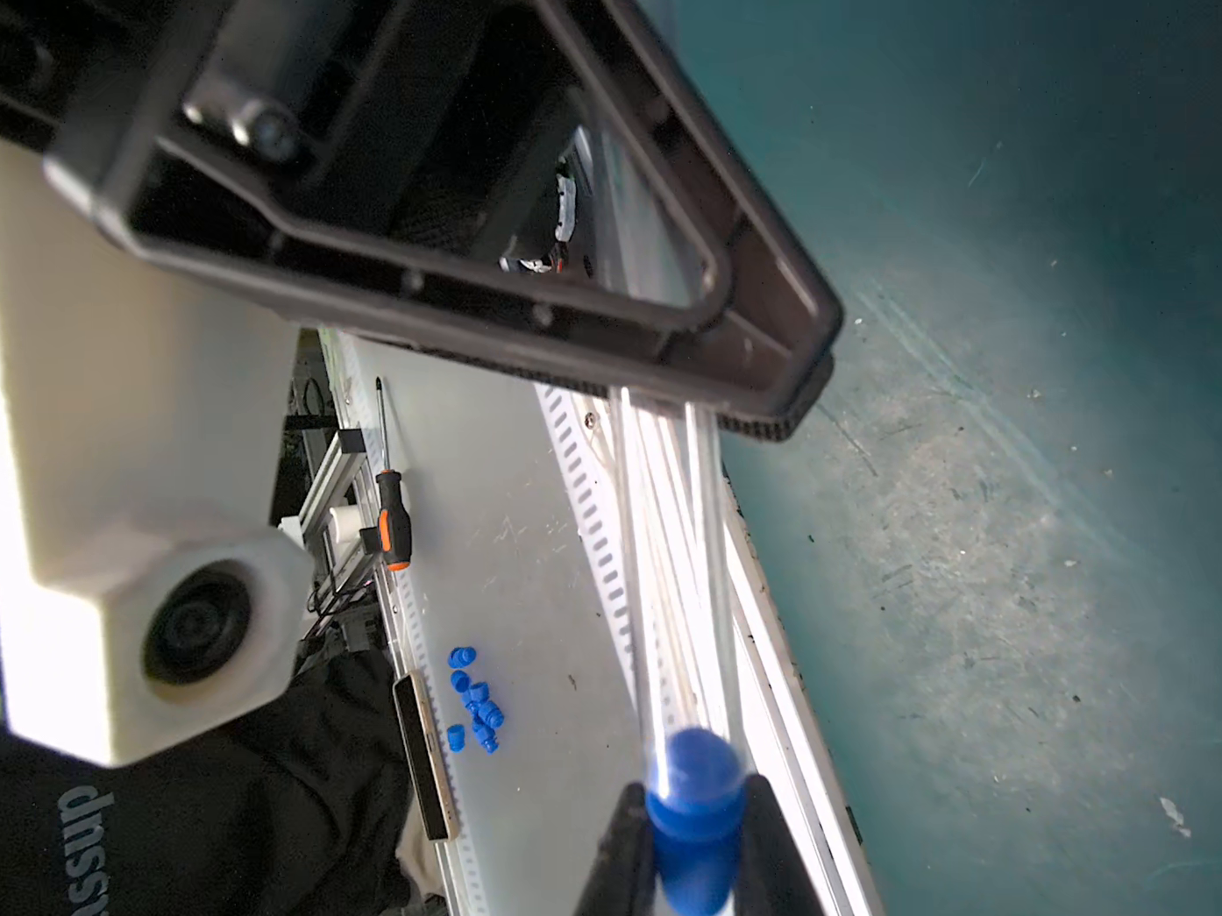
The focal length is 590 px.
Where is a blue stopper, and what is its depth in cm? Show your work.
Location: (695, 819)
Edge pixels: (654, 824), (740, 824)
Span in the image = 740 - 654 = 86 px
Actual span ≈ 1.2 cm
Distance from the camera = focal length × actual span / span in the image = 590 × 1.2 / 86 = 8.2 cm
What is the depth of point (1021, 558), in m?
0.212
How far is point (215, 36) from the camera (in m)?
0.061
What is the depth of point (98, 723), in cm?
7.3
